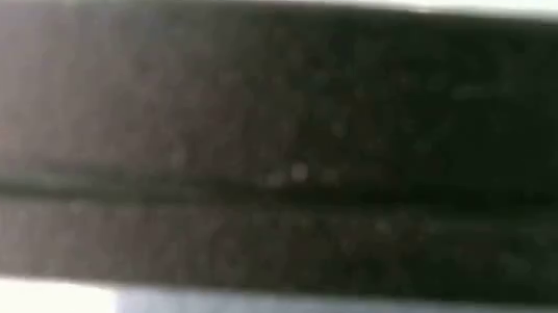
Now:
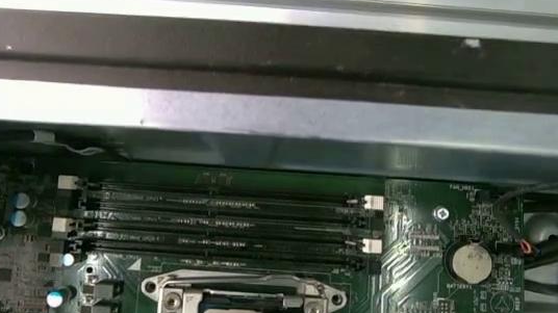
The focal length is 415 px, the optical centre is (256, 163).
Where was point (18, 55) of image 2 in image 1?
moved
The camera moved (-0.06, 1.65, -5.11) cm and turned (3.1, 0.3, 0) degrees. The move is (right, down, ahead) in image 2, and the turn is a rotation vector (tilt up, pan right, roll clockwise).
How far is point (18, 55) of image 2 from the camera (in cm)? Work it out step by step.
In image 1: it moved, so can't triangulate
Depth ≈ 6.6 cm
